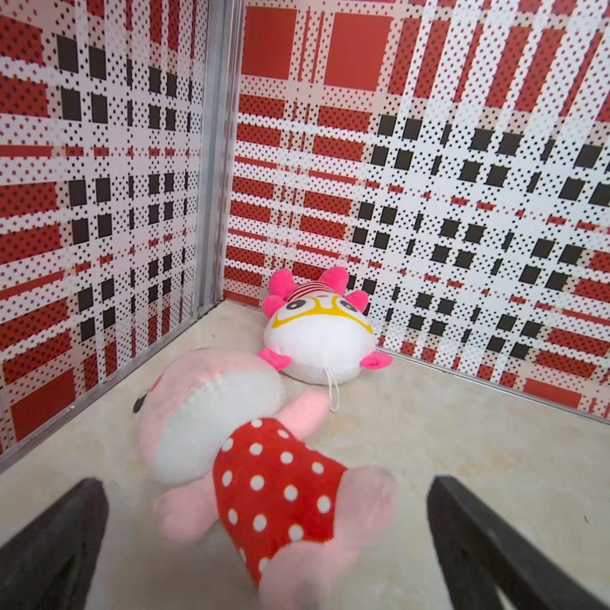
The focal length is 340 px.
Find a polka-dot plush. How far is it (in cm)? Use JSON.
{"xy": [275, 496], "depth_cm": 19.3}
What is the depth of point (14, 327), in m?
0.283
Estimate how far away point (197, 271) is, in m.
0.534
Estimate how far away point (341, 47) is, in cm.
41.2
